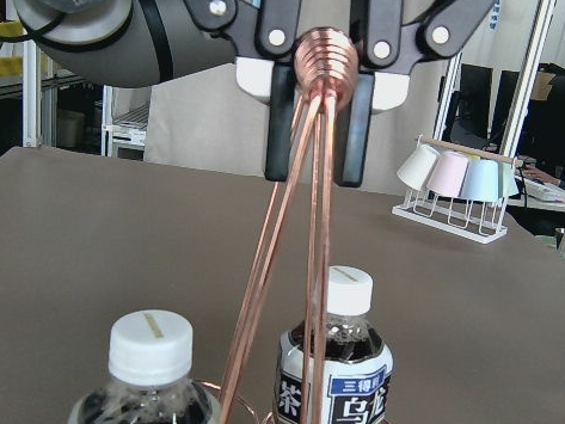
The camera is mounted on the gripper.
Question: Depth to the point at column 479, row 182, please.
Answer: 110.7 cm

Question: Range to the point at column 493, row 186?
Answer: 110.5 cm

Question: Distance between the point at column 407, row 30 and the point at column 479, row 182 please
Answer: 100.8 cm

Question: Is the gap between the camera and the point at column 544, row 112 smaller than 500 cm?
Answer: yes

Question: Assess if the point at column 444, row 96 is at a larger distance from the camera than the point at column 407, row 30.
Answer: yes

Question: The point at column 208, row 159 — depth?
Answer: 200.9 cm

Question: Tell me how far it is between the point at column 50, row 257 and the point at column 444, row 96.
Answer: 151.6 cm

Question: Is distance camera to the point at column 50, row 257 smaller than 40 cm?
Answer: no

